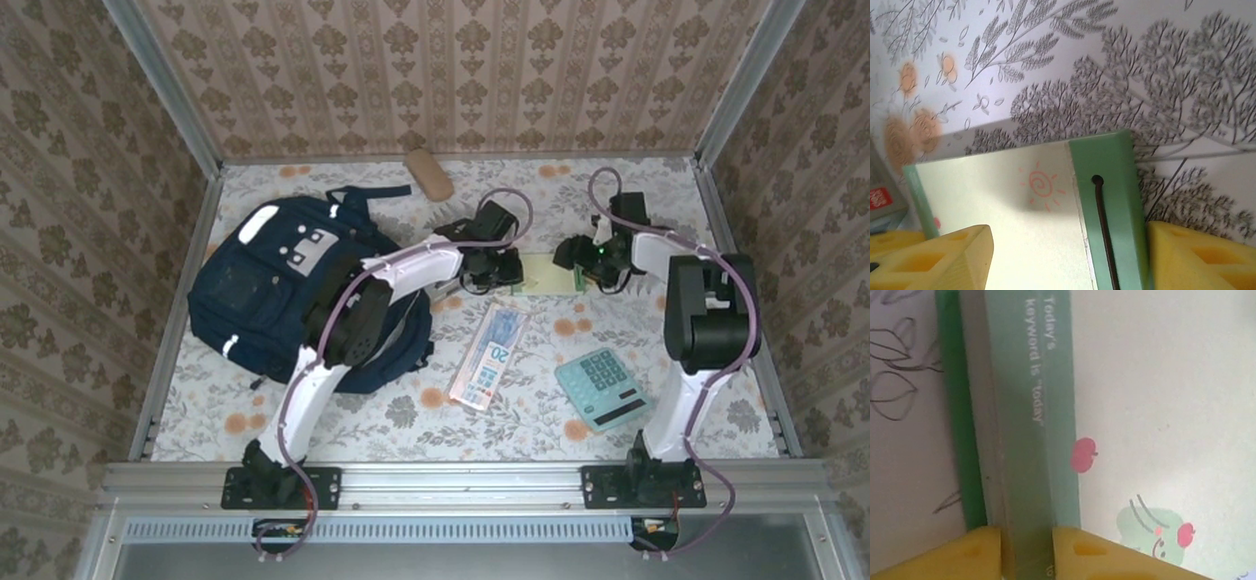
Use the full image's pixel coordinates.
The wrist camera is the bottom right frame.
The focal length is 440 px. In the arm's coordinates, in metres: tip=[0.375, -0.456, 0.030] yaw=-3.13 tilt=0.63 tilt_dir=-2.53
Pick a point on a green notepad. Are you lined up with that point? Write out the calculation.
Green notepad: at (1196, 409)
Spot straight below the gripper: (1028, 547)
Gap right in the image: about 0.046 m
Gap up in the image: about 0.026 m
Image right, in the arm's axes = (cos(yaw), sin(yaw)) = (cos(-3.13), sin(-3.13)) = (-1.000, -0.012)
Image up, in the arm's axes = (-sin(yaw), cos(yaw)) = (0.012, -1.000)
Move = gap right * image right + gap up * image up = 0.046 * (-1.000, -0.012) + 0.026 * (0.012, -1.000) = (-0.046, -0.027) m
New position = tip + move = (0.375, -0.456) + (-0.046, -0.027) = (0.329, -0.483) m
Distance to move = sqrt((-0.046)^2 + (-0.027)^2) = 0.053 m
Lined up (within 0.02 m)? 0.053 >= 0.02, so no
